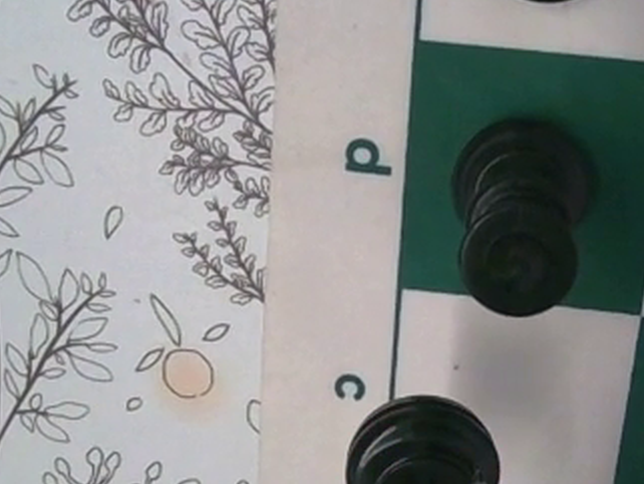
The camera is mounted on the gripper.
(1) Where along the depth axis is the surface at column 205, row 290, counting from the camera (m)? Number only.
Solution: 0.141
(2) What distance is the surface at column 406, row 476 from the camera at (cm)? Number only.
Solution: 10.1
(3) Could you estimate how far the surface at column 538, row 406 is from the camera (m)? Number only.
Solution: 0.132
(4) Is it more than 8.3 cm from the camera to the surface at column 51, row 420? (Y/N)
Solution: Y
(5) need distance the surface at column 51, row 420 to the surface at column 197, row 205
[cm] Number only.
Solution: 4.9
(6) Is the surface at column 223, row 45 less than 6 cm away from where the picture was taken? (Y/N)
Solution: N
